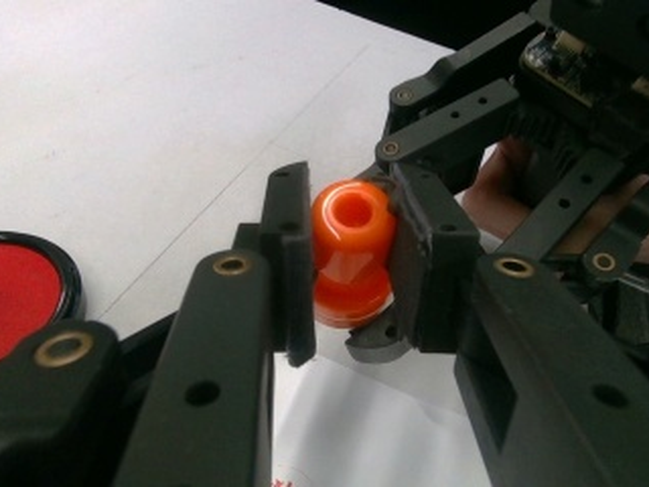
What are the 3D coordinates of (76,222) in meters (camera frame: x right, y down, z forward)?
(-0.116, -0.010, 0.203)

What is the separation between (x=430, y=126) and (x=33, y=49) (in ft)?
0.94

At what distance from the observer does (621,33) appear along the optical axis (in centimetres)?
10.8

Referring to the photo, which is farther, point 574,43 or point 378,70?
point 378,70

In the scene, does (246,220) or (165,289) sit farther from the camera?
(246,220)

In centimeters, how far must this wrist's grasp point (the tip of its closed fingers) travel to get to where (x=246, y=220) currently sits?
12.6

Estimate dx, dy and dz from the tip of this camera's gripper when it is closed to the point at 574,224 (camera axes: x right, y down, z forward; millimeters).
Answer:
(64, -1, 11)

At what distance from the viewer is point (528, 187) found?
17.6 cm

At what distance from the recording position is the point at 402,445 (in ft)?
0.54

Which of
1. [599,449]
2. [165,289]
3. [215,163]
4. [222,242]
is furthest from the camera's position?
[215,163]

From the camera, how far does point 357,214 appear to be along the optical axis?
0.327 ft

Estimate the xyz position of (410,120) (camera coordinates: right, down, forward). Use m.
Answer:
(0.029, -0.041, 0.148)

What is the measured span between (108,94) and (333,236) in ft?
0.80

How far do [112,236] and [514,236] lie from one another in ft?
0.56

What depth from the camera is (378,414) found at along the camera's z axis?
17.1 cm

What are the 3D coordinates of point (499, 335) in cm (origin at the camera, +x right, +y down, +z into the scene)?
(2.6, 1.4, 6.5)

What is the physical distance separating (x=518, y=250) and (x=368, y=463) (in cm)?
9.5

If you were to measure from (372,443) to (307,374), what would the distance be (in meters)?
0.04

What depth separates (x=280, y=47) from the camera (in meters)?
0.36

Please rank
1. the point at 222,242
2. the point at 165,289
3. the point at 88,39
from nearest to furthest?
the point at 165,289 → the point at 222,242 → the point at 88,39

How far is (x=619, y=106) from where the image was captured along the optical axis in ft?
0.39

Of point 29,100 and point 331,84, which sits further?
point 331,84

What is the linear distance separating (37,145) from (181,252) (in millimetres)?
107

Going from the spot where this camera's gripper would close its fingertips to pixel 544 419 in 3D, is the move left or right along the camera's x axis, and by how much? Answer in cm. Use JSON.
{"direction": "right", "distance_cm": 2.3}

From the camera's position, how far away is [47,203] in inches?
8.12

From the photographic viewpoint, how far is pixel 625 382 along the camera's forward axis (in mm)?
52

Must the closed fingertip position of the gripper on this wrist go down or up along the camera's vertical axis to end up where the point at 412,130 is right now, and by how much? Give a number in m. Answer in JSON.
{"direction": "up", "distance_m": 0.031}
